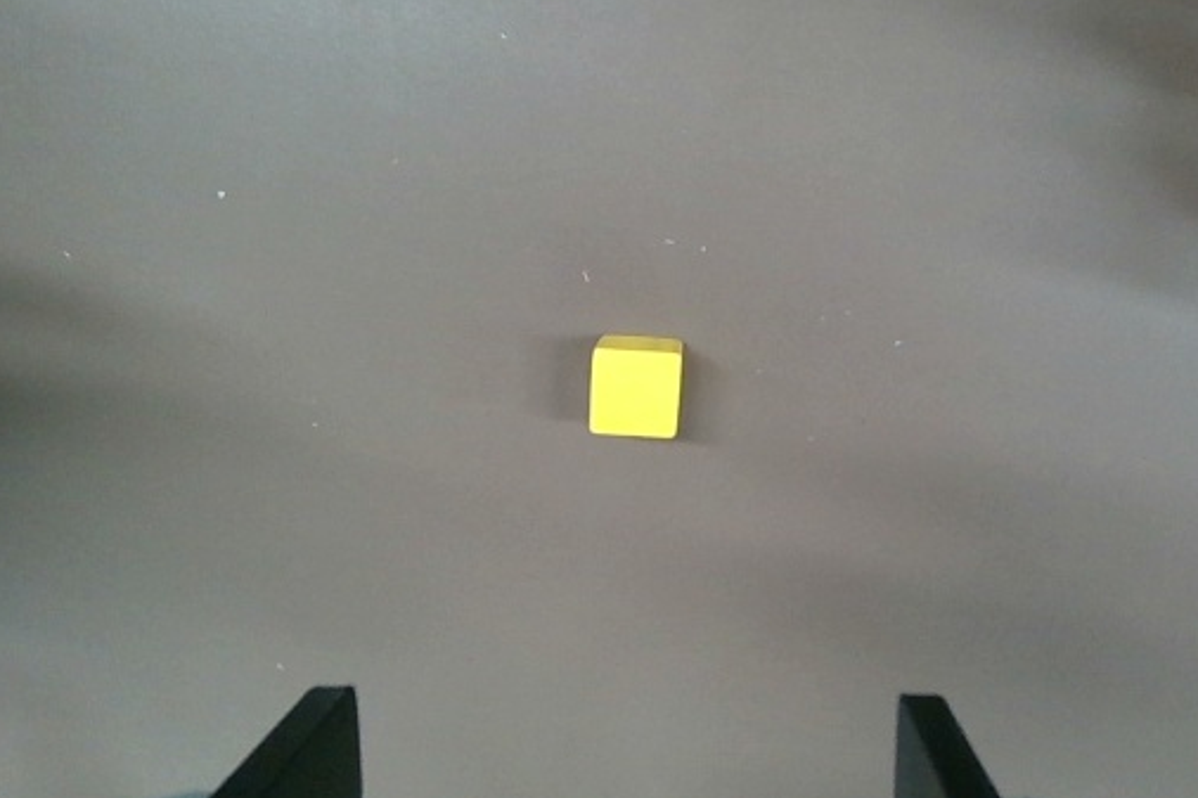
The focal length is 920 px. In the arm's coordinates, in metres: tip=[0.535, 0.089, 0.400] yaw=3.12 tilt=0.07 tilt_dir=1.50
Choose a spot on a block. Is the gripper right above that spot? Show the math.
Block: pixel (638, 387)
Where the gripper would land: (673, 369)
Error right in the picture ≈ -0.020 m
Error up in the picture ≈ -0.009 m
Picture right, in the arm's axes = (cos(yaw), sin(yaw)) = (cos(3.12), sin(3.12)) = (-1.000, 0.022)
Picture up, in the arm's axes = (-sin(yaw), cos(yaw)) = (-0.022, -1.000)
Move = error right × picture right + error up × picture up = -0.020 × (-1.000, 0.022) + (-0.009) × (-0.022, -1.000) = (0.020, 0.009) m
Target = tip + move = (0.535, 0.089) + (0.020, 0.009) = (0.555, 0.098) m
Length of the move = √(0.020² + 0.009²) = 0.022 m
Lined up (within 0.02 m)? 0.022 ≥ 0.02, so no
